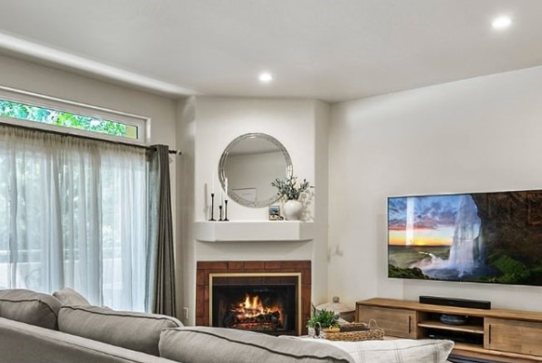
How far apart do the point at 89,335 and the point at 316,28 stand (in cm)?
253

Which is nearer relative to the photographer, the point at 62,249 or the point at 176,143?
the point at 62,249

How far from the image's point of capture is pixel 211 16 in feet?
11.1

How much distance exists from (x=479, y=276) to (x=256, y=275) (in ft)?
6.97

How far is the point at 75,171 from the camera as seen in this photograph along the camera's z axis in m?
4.47

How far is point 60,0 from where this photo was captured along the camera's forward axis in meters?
3.13

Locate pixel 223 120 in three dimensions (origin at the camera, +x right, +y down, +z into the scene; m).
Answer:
(-0.50, -0.63, 5.36)

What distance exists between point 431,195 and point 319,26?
2081 mm

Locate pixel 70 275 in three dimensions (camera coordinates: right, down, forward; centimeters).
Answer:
(-175, 83, 432)

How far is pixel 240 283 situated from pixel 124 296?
117 centimetres

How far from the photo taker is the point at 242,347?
1.55 meters

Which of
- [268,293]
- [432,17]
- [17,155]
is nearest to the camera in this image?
[432,17]

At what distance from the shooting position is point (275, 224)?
203 inches

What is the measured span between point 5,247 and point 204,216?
1967 millimetres

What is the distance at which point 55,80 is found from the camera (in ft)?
14.7

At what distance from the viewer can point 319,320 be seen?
3665 millimetres

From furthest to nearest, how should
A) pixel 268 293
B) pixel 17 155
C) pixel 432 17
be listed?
pixel 268 293, pixel 17 155, pixel 432 17

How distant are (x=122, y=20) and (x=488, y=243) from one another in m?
3.45

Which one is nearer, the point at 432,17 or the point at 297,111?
the point at 432,17

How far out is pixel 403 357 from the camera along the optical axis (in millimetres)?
1569

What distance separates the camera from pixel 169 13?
333 centimetres

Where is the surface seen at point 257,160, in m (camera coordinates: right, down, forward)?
(-0.15, -0.21, 5.37)

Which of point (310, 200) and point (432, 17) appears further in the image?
point (310, 200)
